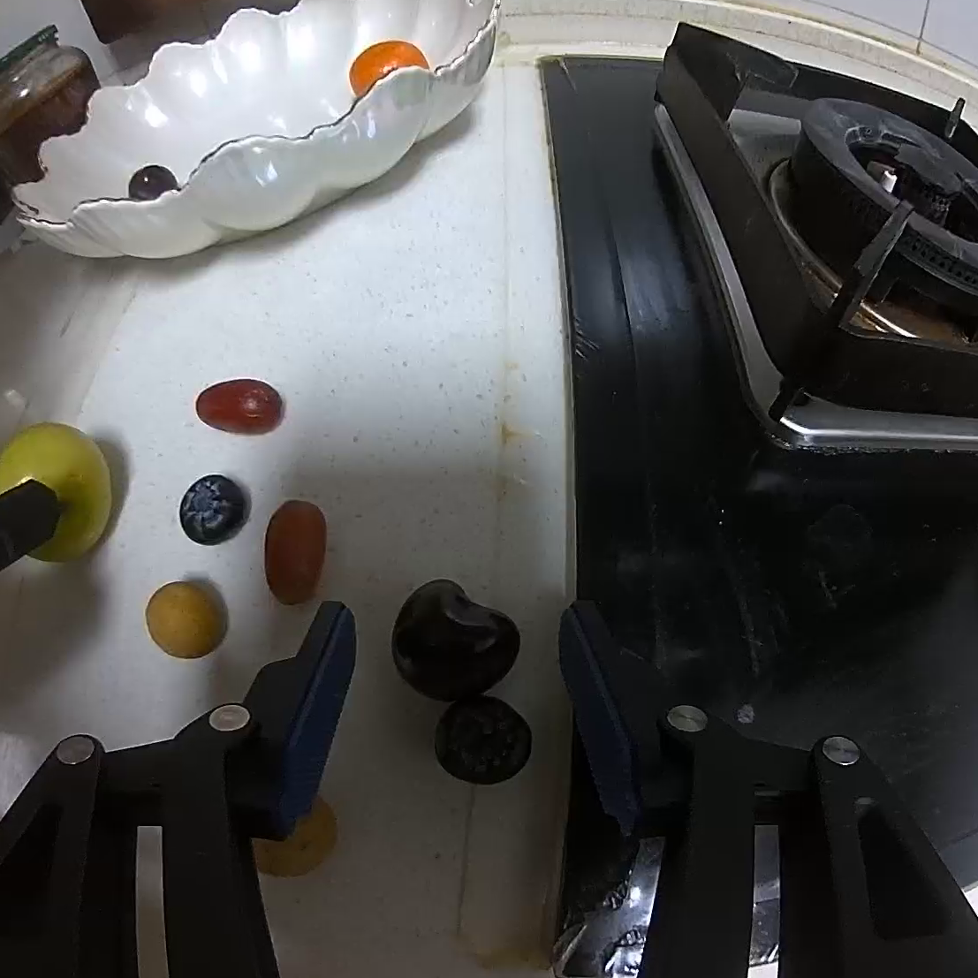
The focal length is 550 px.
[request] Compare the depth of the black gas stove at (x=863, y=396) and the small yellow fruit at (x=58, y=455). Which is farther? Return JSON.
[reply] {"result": "small yellow fruit"}
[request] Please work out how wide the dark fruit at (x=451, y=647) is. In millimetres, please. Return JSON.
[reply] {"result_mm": 28}
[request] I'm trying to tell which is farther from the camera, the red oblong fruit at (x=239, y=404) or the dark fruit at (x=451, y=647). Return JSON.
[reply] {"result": "red oblong fruit"}
